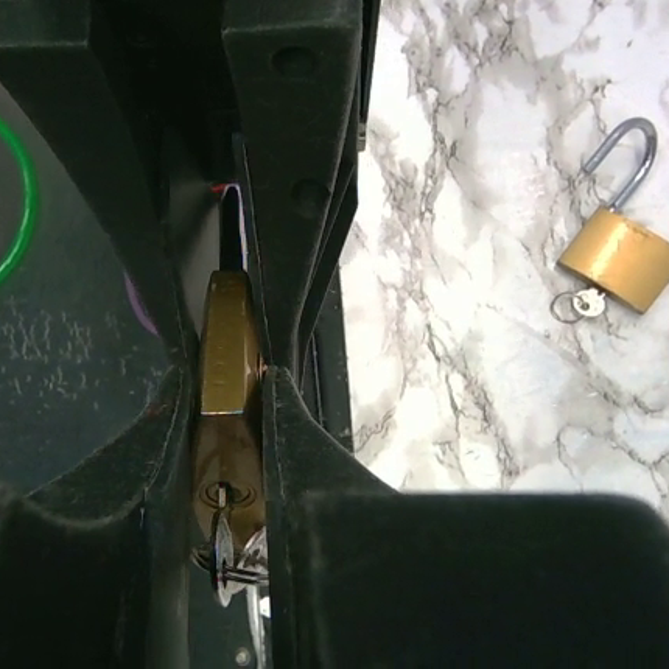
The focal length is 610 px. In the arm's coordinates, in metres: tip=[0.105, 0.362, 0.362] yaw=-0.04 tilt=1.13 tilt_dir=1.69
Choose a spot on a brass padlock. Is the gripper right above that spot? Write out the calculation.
Brass padlock: pixel (615, 252)
Going straight down, the gripper lands at: (235, 379)
Gap right in the image ≈ 0.157 m
Gap up in the image ≈ 0.109 m
Image right, in the arm's axes = (cos(yaw), sin(yaw)) = (cos(-0.04), sin(-0.04)) = (0.999, -0.040)
Image up, in the arm's axes = (-sin(yaw), cos(yaw)) = (0.040, 0.999)
Move = gap right * image right + gap up * image up = 0.157 * (0.999, -0.040) + 0.109 * (0.040, 0.999) = (0.161, 0.103) m
Goal = tip + move = (0.105, 0.362) + (0.161, 0.103) = (0.266, 0.465) m
Distance to move = sqrt(0.161^2 + 0.103^2) = 0.191 m
Lined up (within 0.02 m)? 0.191 >= 0.02, so no
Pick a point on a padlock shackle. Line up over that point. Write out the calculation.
Padlock shackle: pixel (638, 123)
Going straight down, the gripper lands at: (235, 379)
Gap right in the image ≈ 0.179 m
Gap up in the image ≈ 0.194 m
Image right, in the arm's axes = (cos(yaw), sin(yaw)) = (cos(-0.04), sin(-0.04)) = (0.999, -0.040)
Image up, in the arm's axes = (-sin(yaw), cos(yaw)) = (0.040, 0.999)
Move = gap right * image right + gap up * image up = 0.179 * (0.999, -0.040) + 0.194 * (0.040, 0.999) = (0.187, 0.187) m
Goal = tip + move = (0.105, 0.362) + (0.187, 0.187) = (0.292, 0.549) m
Distance to move = sqrt(0.187^2 + 0.187^2) = 0.264 m
Already lined up (within 0.02 m)? 0.264 >= 0.02, so no
